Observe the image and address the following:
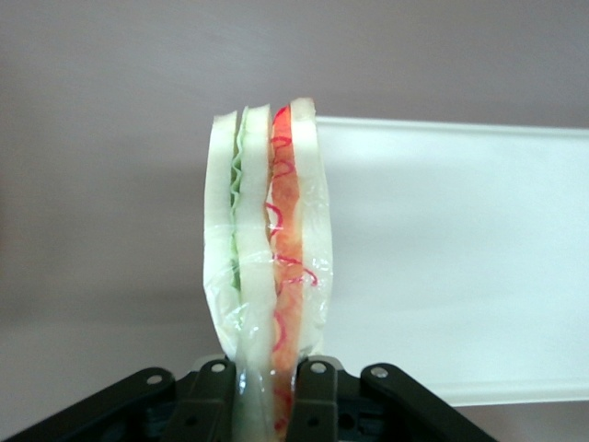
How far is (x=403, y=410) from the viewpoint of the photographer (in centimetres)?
9.6

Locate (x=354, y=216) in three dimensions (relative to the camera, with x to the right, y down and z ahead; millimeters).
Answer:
(47, -7, 294)

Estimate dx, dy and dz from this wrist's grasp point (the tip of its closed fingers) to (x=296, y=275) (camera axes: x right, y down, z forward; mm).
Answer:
(12, -34, -29)

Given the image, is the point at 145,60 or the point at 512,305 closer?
the point at 145,60

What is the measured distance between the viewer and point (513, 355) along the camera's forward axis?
35.3 centimetres

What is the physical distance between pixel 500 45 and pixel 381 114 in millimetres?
102

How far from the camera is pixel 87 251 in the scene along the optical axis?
281mm

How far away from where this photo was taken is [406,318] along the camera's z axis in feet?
1.072

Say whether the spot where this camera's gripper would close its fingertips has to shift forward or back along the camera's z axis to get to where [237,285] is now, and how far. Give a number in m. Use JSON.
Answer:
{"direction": "back", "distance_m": 0.028}

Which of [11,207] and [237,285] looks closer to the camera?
[237,285]

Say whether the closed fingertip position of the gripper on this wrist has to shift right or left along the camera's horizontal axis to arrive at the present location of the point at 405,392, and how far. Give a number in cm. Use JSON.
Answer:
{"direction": "right", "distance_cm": 4.4}

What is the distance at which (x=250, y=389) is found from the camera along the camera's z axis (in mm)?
121

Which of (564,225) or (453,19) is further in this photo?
(564,225)

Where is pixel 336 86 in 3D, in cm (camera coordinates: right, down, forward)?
(2.9, -10.4, 26.4)

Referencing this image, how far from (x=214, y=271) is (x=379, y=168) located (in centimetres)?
18.6

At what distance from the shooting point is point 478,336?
34.2cm

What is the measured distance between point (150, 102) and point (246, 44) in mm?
80

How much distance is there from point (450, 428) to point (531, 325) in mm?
322

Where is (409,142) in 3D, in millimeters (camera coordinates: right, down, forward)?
(88, -66, 280)

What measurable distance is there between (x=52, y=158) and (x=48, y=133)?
0.018 meters

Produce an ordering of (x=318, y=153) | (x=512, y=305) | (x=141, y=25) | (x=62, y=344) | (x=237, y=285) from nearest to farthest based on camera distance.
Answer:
(x=237, y=285)
(x=318, y=153)
(x=141, y=25)
(x=62, y=344)
(x=512, y=305)

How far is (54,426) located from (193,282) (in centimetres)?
20.8

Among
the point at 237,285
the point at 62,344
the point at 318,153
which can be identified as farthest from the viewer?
the point at 62,344

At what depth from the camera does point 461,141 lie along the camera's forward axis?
285 mm

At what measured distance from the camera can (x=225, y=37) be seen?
247mm

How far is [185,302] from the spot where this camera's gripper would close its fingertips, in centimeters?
16.2

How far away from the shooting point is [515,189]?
30.1cm
